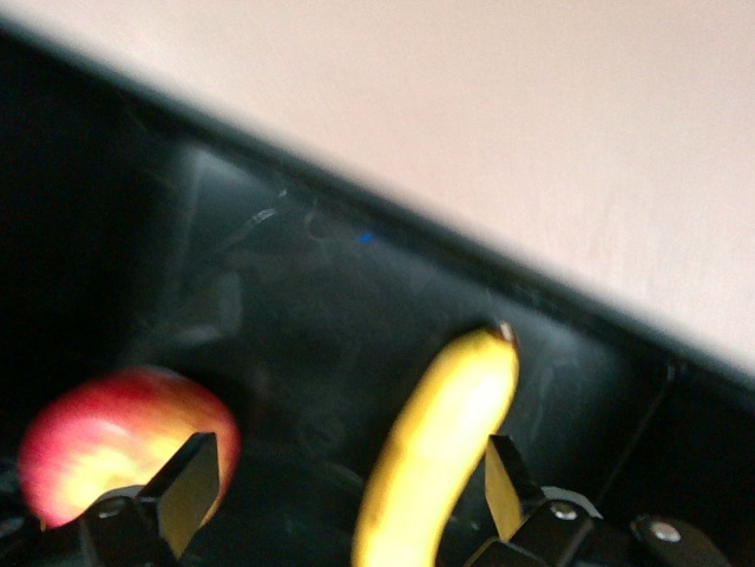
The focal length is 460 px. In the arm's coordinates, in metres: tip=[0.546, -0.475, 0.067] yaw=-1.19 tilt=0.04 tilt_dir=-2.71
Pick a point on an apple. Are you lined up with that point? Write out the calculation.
Apple: at (112, 449)
Spot straight below the gripper: (361, 393)
Error right in the image ≈ -0.092 m
Error up in the image ≈ 0.002 m
Image right, in the arm's axes = (cos(yaw), sin(yaw)) = (cos(-1.19), sin(-1.19)) = (0.372, -0.928)
Image up, in the arm's axes = (-sin(yaw), cos(yaw)) = (0.928, 0.372)
Move = error right × image right + error up × image up = -0.092 × (0.372, -0.928) + 0.002 × (0.928, 0.372) = (-0.032, 0.086) m
New position = tip + move = (0.546, -0.475) + (-0.032, 0.086) = (0.514, -0.389) m
Length of the move = √((-0.032)² + 0.086²) = 0.092 m
Lined up (within 0.02 m)? 0.092 ≥ 0.02, so no
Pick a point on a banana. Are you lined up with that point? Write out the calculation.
Banana: at (429, 456)
Spot straight below the gripper: (361, 393)
Error right in the image ≈ 0.031 m
Error up in the image ≈ -0.017 m
Image right, in the arm's axes = (cos(yaw), sin(yaw)) = (cos(-1.19), sin(-1.19)) = (0.372, -0.928)
Image up, in the arm's axes = (-sin(yaw), cos(yaw)) = (0.928, 0.372)
Move = error right × image right + error up × image up = 0.031 × (0.372, -0.928) + (-0.017) × (0.928, 0.372) = (-0.004, -0.035) m
New position = tip + move = (0.546, -0.475) + (-0.004, -0.035) = (0.542, -0.510) m
Length of the move = √((-0.004)² + (-0.035)²) = 0.035 m
Lined up (within 0.02 m)? 0.035 ≥ 0.02, so no
